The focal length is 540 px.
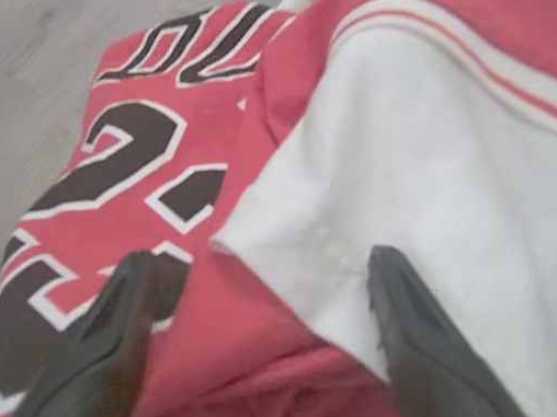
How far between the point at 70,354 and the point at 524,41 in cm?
14.2

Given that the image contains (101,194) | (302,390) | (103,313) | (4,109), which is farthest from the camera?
(4,109)

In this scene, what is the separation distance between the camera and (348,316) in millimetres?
95

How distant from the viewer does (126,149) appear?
0.149 meters

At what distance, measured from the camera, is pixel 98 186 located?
14.1 centimetres

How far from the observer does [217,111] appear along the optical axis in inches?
5.84

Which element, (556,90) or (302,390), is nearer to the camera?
(302,390)

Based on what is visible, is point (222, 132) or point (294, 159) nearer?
point (294, 159)

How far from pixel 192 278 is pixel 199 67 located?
0.277 ft

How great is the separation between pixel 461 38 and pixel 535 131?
0.105 ft

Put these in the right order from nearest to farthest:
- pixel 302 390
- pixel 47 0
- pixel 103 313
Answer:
pixel 103 313 < pixel 302 390 < pixel 47 0

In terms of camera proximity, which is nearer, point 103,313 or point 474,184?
point 103,313

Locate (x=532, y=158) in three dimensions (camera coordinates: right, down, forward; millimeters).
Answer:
(65, -13, 140)

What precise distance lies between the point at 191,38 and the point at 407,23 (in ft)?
0.266

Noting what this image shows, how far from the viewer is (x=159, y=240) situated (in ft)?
0.393

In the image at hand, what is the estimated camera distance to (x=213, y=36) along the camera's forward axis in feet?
0.583

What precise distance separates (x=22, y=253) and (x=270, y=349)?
0.074m

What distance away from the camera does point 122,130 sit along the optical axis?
0.156 metres

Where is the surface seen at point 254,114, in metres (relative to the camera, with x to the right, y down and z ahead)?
(-0.006, -0.024, 0.140)

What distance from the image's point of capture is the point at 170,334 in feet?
0.326

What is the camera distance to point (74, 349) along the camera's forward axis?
0.079 meters

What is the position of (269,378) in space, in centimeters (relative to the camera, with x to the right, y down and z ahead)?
(-0.2, 3.0, 9.5)

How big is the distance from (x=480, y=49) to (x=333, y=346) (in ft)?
0.317
